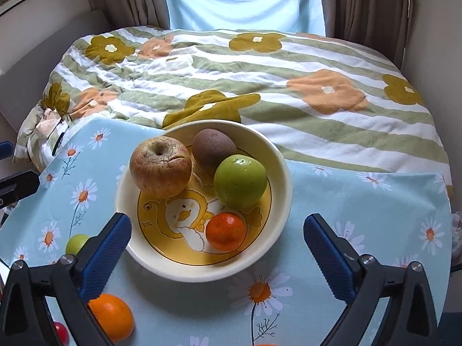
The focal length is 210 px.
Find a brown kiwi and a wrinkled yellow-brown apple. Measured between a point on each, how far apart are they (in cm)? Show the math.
Brown kiwi: at (213, 147), depth ≈ 23.5 cm
Wrinkled yellow-brown apple: at (161, 166), depth ≈ 19.8 cm
Gap across the image ≈ 5.6 cm
Depth gap = 23.5 − 19.8 = 3.7 cm
Straight-line distance = √(gap across the image² + depth gap²) = √(5.6² + 3.7²) = 6.7 cm
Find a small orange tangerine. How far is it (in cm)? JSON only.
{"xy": [226, 231], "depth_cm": 17.6}
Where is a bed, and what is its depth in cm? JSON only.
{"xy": [315, 103], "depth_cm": 54.4}
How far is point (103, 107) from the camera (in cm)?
77.7
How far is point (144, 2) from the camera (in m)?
1.104
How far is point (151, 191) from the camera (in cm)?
20.5
